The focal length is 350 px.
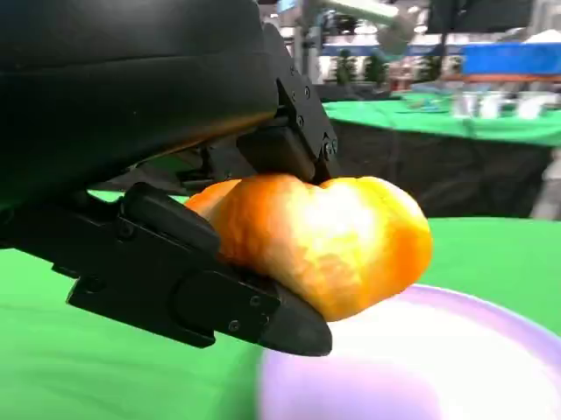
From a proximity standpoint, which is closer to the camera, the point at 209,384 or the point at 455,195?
the point at 209,384

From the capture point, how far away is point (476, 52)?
2.939 feet

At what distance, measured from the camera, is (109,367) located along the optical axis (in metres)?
0.234

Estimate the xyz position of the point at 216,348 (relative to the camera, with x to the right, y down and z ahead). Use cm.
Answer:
(-4.9, 10.0, 24.9)

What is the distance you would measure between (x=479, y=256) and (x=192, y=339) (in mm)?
361

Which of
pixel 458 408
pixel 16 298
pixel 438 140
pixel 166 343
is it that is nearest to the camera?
pixel 458 408

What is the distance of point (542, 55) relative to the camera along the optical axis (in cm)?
79.5

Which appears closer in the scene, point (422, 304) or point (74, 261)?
point (74, 261)

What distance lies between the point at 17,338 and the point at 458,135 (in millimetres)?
877

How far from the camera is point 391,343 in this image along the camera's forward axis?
24.4 cm

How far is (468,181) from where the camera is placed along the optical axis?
846mm

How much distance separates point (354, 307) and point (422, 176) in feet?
2.721

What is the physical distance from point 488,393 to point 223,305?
0.651 ft

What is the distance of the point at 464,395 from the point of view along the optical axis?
0.666 feet

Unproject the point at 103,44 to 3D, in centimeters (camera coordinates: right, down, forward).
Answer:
(-3.1, -2.8, 5.7)

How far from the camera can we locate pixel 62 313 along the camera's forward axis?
28.7cm

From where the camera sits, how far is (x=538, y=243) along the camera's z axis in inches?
15.35

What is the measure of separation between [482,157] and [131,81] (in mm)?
917

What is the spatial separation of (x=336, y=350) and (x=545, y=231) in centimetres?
34.4

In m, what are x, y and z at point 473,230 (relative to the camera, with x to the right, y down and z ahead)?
(0.234, 0.024, 0.427)

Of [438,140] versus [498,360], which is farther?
[438,140]

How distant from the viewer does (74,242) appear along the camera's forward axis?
73 mm

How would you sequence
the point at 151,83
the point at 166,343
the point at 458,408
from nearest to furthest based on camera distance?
the point at 151,83 < the point at 458,408 < the point at 166,343
